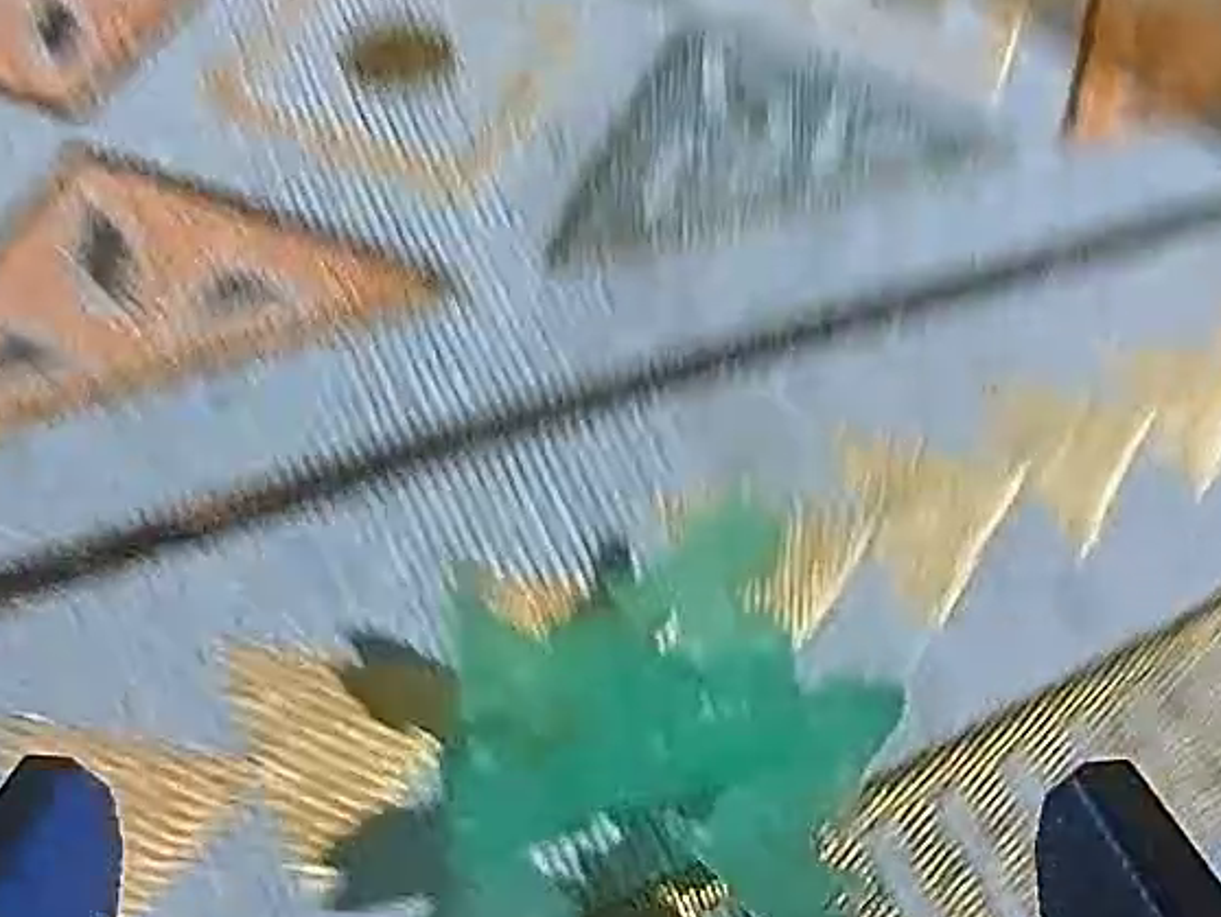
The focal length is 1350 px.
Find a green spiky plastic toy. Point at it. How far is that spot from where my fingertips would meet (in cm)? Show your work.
Where the fingertips would meet: at (560, 760), depth: about 13.1 cm
Green spiky plastic toy: at (646, 769), depth: about 14.1 cm
Ahead = object depth - fingertip depth = 14.1 - 13.1 = 1.0 cm
Right of the fingertips: about 0.9 cm
Down from the fingertips: about 0.4 cm
Straight-line distance = sqrt(ahead^2 + right^2 + down^2) = sqrt(1.0^2 + 0.9^2 + 0.4^2) = 1.4 cm
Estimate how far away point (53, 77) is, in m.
0.182
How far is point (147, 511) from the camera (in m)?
0.147
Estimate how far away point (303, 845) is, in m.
0.130
